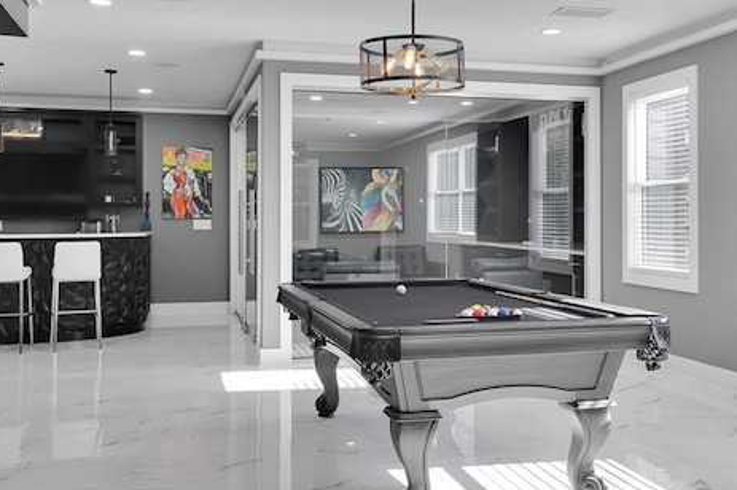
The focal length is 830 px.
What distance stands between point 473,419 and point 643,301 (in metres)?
2.45

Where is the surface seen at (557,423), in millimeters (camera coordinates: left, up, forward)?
(-1075, -1015, 4689)

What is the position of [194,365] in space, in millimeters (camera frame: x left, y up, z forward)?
(1387, -961, 6785)

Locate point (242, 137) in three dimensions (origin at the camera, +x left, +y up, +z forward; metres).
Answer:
(1.36, 1.17, 9.03)

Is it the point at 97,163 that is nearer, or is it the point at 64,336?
the point at 64,336

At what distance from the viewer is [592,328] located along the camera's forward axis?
3022mm

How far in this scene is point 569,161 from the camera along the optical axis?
23.8 ft

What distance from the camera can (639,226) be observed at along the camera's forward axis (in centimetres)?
666

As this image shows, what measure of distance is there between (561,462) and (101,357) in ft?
14.9

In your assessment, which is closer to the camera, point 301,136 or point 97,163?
point 301,136

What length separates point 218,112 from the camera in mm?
9903

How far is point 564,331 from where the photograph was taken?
299 centimetres

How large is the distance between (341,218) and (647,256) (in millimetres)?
2523

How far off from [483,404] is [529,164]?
2790 millimetres

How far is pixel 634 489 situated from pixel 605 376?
61cm

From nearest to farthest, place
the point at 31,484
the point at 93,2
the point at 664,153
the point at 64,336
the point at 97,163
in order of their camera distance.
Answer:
the point at 31,484 → the point at 93,2 → the point at 664,153 → the point at 64,336 → the point at 97,163

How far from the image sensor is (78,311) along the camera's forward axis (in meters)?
7.99

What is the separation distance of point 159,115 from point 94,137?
77 cm

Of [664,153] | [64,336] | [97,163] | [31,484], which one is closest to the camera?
[31,484]

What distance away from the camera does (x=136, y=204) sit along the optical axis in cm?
978

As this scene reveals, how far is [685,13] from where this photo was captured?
5.49 m

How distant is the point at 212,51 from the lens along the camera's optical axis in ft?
22.6

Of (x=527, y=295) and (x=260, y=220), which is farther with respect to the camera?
(x=260, y=220)
